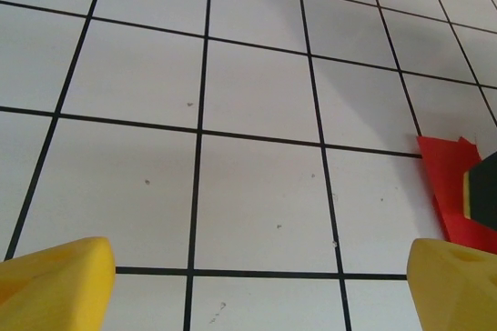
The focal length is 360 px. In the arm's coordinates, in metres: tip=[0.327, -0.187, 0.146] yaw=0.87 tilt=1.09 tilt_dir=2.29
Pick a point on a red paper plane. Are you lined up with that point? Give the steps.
Red paper plane: pixel (445, 178)
Going straight down, the gripper lands at: (189, 319)
Offset right in the picture ≈ 0.200 m
Offset up in the picture ≈ 0.111 m
Picture right, in the arm's axes = (cos(yaw), sin(yaw)) = (cos(0.87), sin(0.87)) = (0.645, 0.764)
Picture up, in the arm's axes = (-sin(yaw), cos(yaw)) = (-0.764, 0.645)
Move = offset right × picture right + offset up × picture up = 0.200 × (0.645, 0.764) + 0.111 × (-0.764, 0.645) = (0.044, 0.224) m
Goal = tip + move = (0.327, -0.187) + (0.044, 0.224) = (0.371, 0.037) m
Length of the move = √(0.044² + 0.224²) = 0.228 m
Lined up (within 0.02 m)? 0.228 ≥ 0.02, so no
